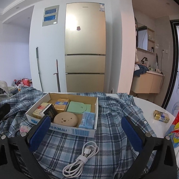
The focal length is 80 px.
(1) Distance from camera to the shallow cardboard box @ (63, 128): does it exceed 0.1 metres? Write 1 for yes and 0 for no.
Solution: 1
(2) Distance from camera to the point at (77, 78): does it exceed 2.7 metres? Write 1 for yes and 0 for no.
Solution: 0
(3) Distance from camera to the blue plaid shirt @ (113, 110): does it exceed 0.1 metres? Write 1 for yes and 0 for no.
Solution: 1
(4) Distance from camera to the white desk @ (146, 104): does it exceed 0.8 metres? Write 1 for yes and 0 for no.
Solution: 0
